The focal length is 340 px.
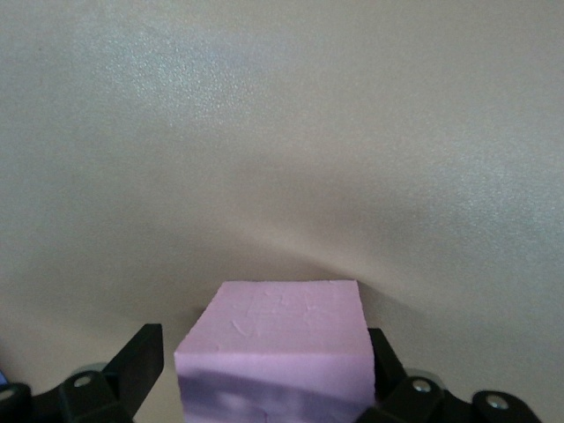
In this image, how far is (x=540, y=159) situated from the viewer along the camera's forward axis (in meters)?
0.141

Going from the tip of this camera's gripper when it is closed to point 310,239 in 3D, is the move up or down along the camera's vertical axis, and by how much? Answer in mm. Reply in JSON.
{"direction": "up", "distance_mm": 51}

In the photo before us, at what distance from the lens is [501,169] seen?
14.4 centimetres

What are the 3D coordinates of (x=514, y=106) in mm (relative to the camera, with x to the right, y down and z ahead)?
(94, -45, 138)

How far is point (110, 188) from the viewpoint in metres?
0.163

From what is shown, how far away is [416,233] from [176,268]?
115 mm

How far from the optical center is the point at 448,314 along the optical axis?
0.159 meters

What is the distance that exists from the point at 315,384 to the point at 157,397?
0.406ft

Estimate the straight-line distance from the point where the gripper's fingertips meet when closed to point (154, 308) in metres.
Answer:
0.059

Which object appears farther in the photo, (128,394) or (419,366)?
(419,366)

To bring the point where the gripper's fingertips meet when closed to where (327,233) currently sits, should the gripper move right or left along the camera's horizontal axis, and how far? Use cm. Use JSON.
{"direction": "right", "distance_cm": 3.0}

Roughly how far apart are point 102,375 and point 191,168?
8.9cm

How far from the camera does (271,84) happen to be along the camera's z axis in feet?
0.479

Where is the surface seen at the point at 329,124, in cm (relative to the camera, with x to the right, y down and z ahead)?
(1.9, -3.9, 14.7)

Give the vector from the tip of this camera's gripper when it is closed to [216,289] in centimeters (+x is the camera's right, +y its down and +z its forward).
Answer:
(-2.3, -2.6, 0.4)

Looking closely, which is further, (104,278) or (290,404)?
(104,278)

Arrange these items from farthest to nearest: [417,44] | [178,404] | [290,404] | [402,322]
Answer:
[178,404] → [402,322] → [417,44] → [290,404]

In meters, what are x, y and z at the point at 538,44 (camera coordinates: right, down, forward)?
(0.099, -0.067, 0.133)

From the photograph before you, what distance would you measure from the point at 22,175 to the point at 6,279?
0.191 ft

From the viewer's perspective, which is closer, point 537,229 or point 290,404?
point 290,404

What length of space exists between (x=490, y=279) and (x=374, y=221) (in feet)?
0.195

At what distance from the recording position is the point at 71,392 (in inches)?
3.93

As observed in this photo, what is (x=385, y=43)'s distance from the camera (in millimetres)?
138

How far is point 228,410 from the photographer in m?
0.108

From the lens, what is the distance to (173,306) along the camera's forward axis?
17.3cm

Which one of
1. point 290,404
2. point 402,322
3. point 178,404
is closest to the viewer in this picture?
point 290,404

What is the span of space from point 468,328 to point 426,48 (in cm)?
12.6
